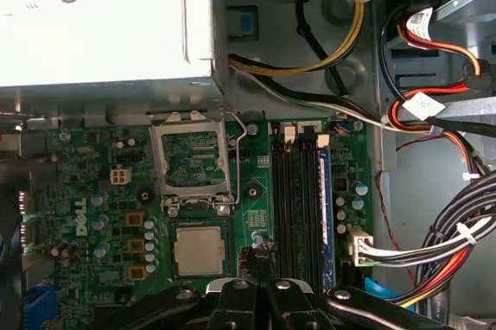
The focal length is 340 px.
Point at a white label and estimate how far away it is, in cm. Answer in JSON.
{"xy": [422, 105], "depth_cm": 16.4}
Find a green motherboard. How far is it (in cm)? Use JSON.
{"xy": [120, 245], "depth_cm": 23.9}
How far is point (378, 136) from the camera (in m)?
0.243
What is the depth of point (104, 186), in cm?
23.7
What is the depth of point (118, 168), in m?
0.232
